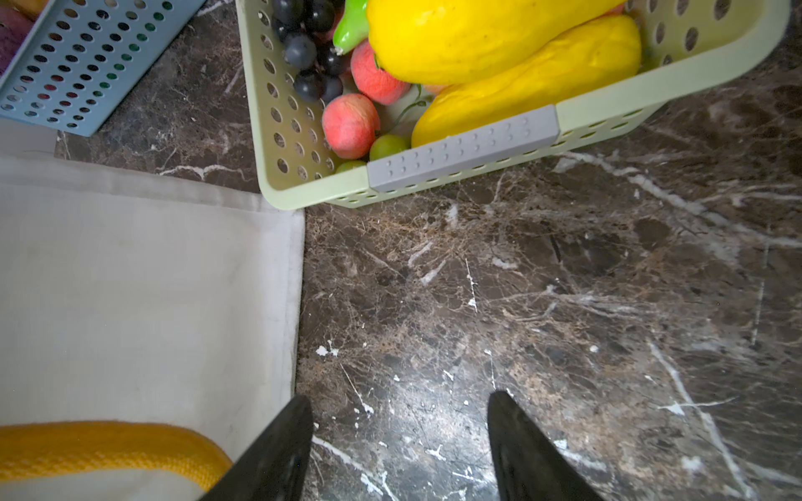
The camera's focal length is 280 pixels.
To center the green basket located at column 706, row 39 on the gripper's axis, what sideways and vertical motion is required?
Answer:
4.6 inches to the right, then 4.2 inches up
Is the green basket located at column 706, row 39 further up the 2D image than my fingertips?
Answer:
Yes
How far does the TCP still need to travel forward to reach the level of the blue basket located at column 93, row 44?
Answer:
Roughly 10.8 inches
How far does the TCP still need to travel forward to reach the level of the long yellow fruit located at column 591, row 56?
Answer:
Roughly 3.6 inches
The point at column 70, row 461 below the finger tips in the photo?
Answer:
Yes
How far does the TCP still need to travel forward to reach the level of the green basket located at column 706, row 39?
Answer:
Roughly 2.6 inches
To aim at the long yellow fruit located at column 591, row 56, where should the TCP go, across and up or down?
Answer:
3.6 inches to the right, then 4.1 inches up
